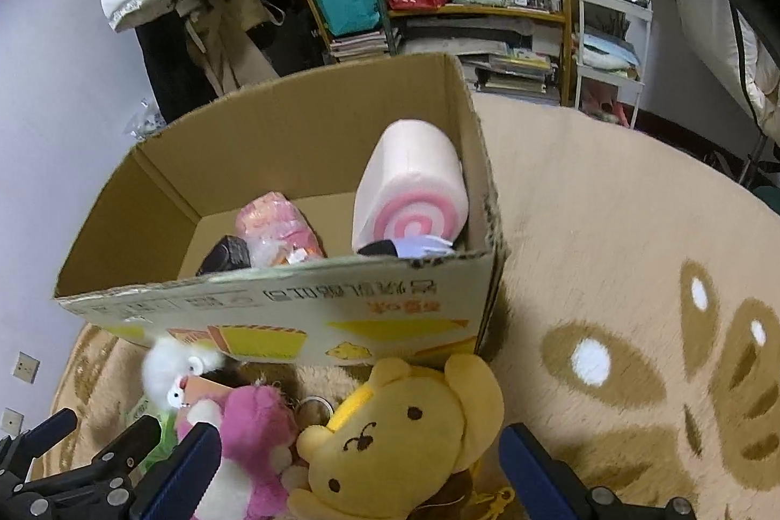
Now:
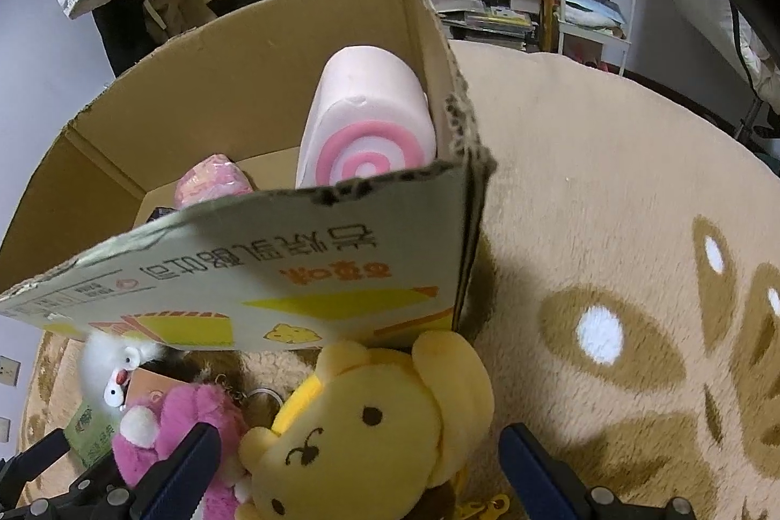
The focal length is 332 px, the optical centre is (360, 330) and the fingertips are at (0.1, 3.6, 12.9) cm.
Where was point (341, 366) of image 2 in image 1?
[389, 377]
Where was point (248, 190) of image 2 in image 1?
[309, 231]
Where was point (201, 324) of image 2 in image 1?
[278, 338]
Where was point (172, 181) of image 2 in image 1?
[229, 210]
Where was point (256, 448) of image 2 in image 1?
[313, 441]
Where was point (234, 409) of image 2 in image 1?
[288, 410]
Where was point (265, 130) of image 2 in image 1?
[318, 175]
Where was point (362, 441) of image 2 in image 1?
[405, 432]
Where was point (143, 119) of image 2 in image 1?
[210, 151]
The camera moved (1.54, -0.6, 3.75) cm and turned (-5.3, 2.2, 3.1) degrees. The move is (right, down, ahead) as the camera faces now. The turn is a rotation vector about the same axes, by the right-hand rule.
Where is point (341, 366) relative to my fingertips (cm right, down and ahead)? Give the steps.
Same point in image 1: (389, 377)
Lens distortion: small
Corrected for the turn = (389, 377) rotated by (5.3, -2.2, -3.1) degrees = (378, 345)
Shift in x = 378 - 341 = 37 px
Pixels from centre = 378 - 360 = 18 px
Depth = (focal length · move right - pixels from centre · move ahead) / shift = (332 · 1.54 - 18 · 3.75) / 37 = (511.28 - 67.5) / 37 = 443.78 / 37 = 12.0 cm
Right of the camera = (x - centre x) · depth / focal length = (341 - 360) · 12.0 / 332 = -0.7 cm
Down from the camera = (y - centre y) · depth / focal length = (366 - 330) · 12.0 / 332 = 1.3 cm
From the fingertips = (right, down, depth) - fingertips = (-0.7, 1.3, 12.0) - (0.1, 3.6, 12.9) = (-0.8, -2.3, -0.9) cm
Would the fingertips close on that exact spot? no
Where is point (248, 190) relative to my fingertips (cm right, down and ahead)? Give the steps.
Same point in image 1: (309, 231)
Lens distortion: too large to triangulate
Depth by eye ≈ 17.1 cm
Right of the camera ≈ -6.4 cm
Down from the camera ≈ -8.0 cm
From the fingertips = (right, down, depth) - fingertips = (-6.4, -8.0, 17.1) - (0.1, 3.6, 12.9) = (-6.5, -11.6, 4.2) cm
Would the fingertips close on that exact spot? no
